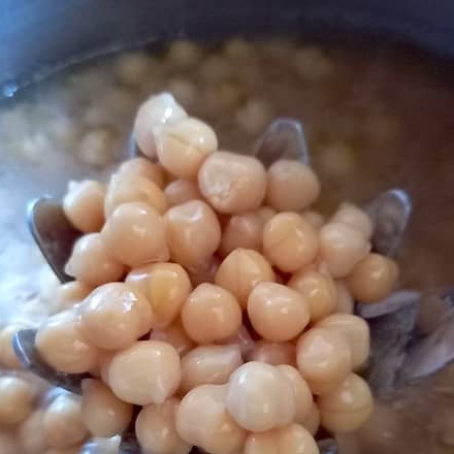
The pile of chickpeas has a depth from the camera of 23.2 centimeters.
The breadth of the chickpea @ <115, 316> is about 1.2 centimeters.
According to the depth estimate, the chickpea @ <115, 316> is 22.6 centimeters from the camera.
